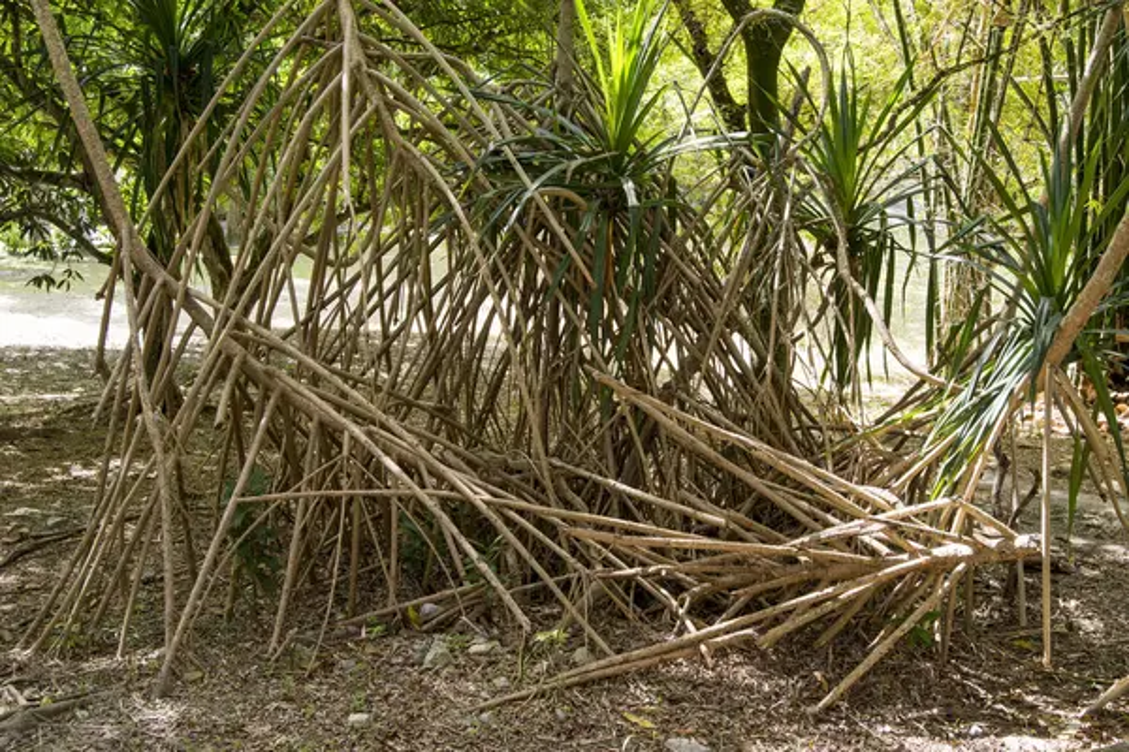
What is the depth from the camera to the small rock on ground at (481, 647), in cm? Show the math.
Opposite edges: (467, 647), (500, 647)
Physical size across the line of sight ≈ 7.2 cm
Size in pixels = 500 − 467 = 33 px
Focal length ≈ 1260 px
Distance from the camera = focal length × physical size / size in pixels = 1260 × 7.2 / 33 = 274.9 cm
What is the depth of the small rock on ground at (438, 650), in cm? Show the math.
Opposite edges: (446, 637), (430, 669)
Physical size across the line of sight ≈ 7.7 cm
Size in pixels = √((446 − 430)² + (669 − 637)²) = 36 px
Distance from the camera = focal length × physical size / size in pixels = 1260 × 7.7 / 36 = 269.5 cm
